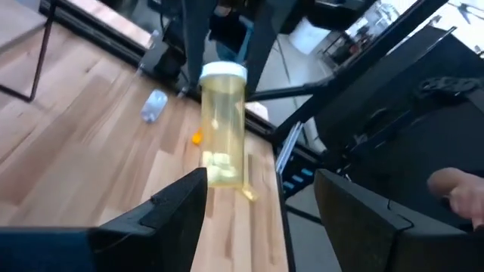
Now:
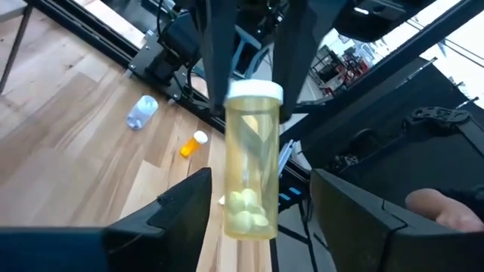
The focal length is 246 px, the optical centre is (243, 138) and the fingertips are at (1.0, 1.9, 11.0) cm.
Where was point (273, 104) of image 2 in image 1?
[238, 82]
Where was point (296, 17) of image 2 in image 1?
[253, 10]
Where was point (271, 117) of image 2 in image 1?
[237, 94]
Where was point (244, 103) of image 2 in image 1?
[213, 83]
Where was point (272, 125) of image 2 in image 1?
[239, 102]
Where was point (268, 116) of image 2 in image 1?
[234, 93]
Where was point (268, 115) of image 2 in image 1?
[234, 92]
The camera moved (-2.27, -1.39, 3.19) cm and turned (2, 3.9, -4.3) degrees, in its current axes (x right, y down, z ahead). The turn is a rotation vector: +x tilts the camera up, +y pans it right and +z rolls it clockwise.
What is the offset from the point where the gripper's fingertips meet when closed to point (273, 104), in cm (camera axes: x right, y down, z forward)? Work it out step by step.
In image 1: (238, 82)
Lens distortion: small
With the camera's turn undone = (238, 82) rotated by (-2, -3.9, 4.3) degrees = (225, 90)
Shift in x = 225 - 273 = -48 px
Pixels from centre = 225 - 243 = -18 px
Depth = (focal length * move right - pixels from centre * move ahead) / shift = (246 * (-2.27) - (-18) * 3.19) / (-48) = (-558.42 - (-57.42)) / (-48) = -501 / (-48) = 10.4 cm
Right of the camera = (x - centre x) * depth / focal length = (273 - 243) * 10.4 / 246 = 1.3 cm
Down from the camera = (y - centre y) * depth / focal length = (104 - 138) * 10.4 / 246 = -1.4 cm
From the fingertips = (right, down, depth) - fingertips = (1.3, -1.4, 10.4) - (1.0, 1.9, 11.0) = (0.3, -3.3, -0.6) cm
If I closed now, would that point be between the fingertips? no
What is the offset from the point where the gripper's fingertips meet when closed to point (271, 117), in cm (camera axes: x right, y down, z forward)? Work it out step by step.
In image 1: (237, 94)
Lens distortion: small
With the camera's turn undone = (237, 94) rotated by (-2, -3.9, 4.3) degrees = (223, 102)
Shift in x = 223 - 271 = -48 px
Pixels from centre = 223 - 243 = -20 px
Depth = (focal length * move right - pixels from centre * move ahead) / shift = (246 * (-2.27) - (-20) * 3.19) / (-48) = (-558.42 - (-63.8)) / (-48) = -494.62 / (-48) = 10.3 cm
Right of the camera = (x - centre x) * depth / focal length = (271 - 243) * 10.3 / 246 = 1.2 cm
Down from the camera = (y - centre y) * depth / focal length = (117 - 138) * 10.3 / 246 = -0.9 cm
From the fingertips = (right, down, depth) - fingertips = (1.2, -0.9, 10.3) - (1.0, 1.9, 11.0) = (0.2, -2.8, -0.7) cm
If I closed now, would that point be between the fingertips? no
